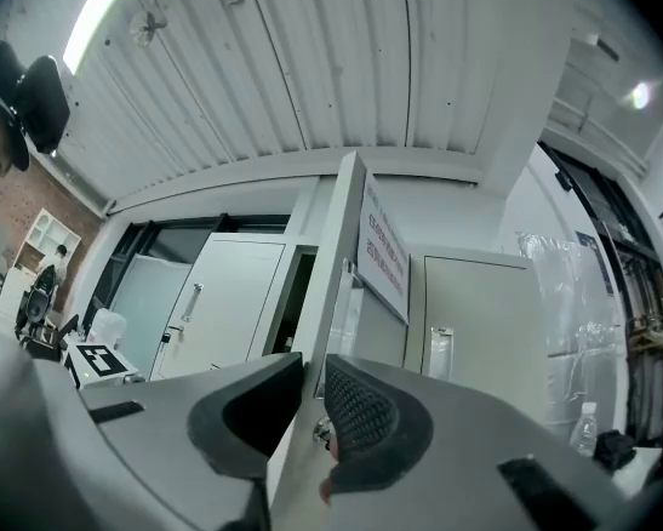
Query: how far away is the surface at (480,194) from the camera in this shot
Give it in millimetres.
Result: About 1006 mm.
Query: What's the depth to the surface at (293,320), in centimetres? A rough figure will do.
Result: 41 cm from the camera.
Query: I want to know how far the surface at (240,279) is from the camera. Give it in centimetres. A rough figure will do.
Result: It's 42 cm away.
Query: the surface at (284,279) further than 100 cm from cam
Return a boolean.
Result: False
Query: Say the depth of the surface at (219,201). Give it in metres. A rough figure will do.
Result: I'd say 1.54 m.
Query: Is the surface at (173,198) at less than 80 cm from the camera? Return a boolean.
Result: False
